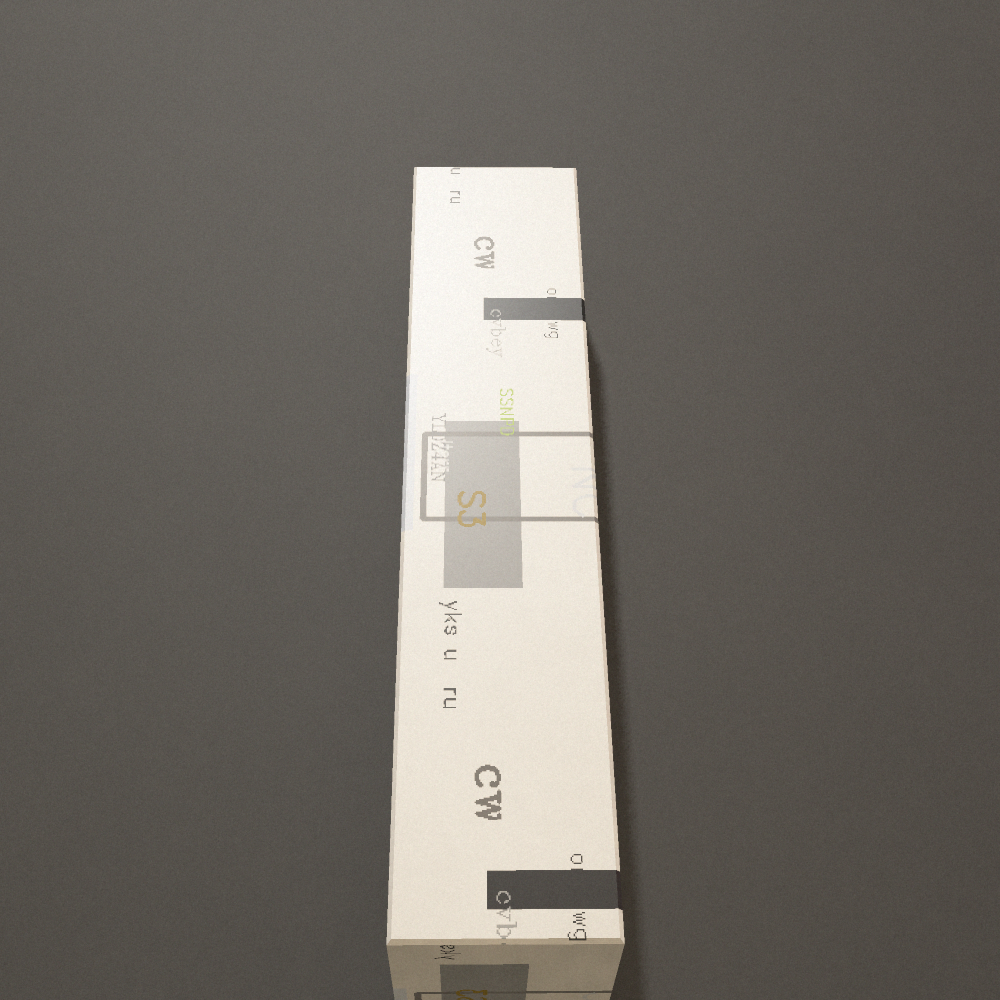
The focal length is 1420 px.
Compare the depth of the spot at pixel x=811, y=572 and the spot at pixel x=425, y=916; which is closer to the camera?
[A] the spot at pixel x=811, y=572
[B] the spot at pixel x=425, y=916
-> B
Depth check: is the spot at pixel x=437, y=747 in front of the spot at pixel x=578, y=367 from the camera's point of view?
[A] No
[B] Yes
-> B
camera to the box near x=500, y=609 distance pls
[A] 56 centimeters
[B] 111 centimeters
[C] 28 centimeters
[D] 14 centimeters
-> C
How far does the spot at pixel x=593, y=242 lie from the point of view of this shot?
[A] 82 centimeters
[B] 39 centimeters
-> B
